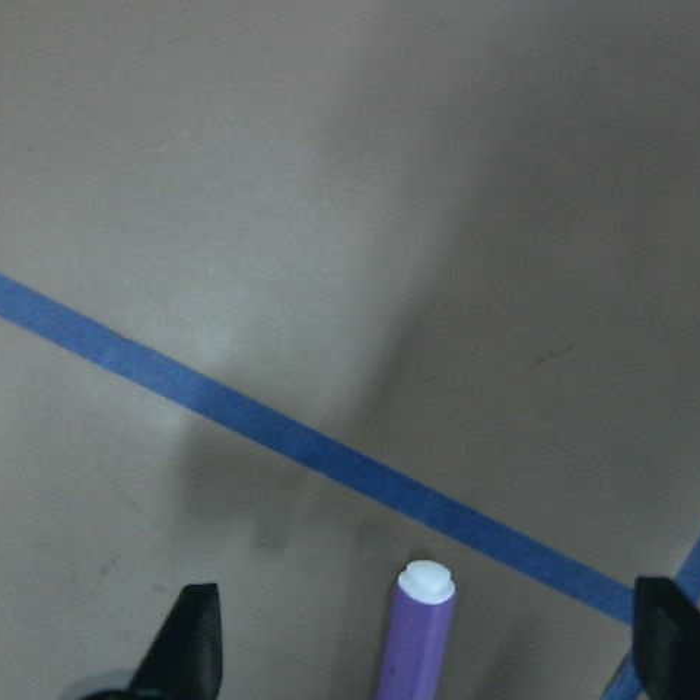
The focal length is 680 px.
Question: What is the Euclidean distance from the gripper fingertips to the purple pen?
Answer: 0.017 m

